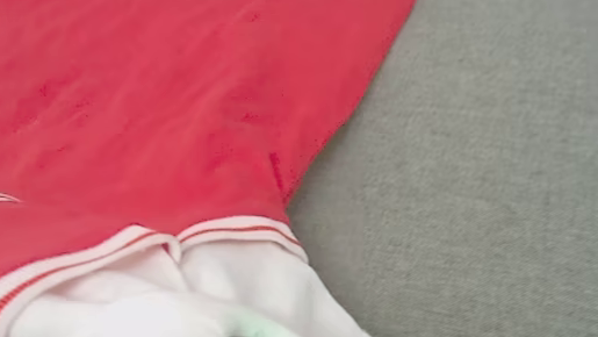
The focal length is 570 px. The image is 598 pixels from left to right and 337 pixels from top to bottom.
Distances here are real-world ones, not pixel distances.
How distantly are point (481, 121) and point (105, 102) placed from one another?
0.18 meters

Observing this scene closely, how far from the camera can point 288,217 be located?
25.3cm

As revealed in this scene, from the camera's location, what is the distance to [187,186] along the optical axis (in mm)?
236

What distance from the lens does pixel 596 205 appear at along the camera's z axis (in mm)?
248

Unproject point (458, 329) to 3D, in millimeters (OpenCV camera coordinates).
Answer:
(59, 60, 219)

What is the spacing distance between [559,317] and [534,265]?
0.02 metres

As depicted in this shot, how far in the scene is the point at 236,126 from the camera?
25.6cm

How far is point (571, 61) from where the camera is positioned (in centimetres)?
29.9

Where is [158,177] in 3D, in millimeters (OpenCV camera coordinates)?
(-60, 4, 244)

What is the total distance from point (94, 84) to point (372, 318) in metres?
0.19

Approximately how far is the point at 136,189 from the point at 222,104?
0.06 meters

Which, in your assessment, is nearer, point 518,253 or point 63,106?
point 518,253

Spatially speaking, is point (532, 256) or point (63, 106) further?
point (63, 106)

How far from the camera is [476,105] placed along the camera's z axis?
0.28m

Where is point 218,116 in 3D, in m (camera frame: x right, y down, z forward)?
(-0.036, -0.022, 0.257)

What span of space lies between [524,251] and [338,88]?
11.1 centimetres

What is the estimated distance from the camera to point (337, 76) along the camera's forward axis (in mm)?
293

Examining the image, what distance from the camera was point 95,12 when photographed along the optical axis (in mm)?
356

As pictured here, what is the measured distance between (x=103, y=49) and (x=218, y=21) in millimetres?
69

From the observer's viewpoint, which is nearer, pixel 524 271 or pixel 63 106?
pixel 524 271

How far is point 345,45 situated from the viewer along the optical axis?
12.07 inches
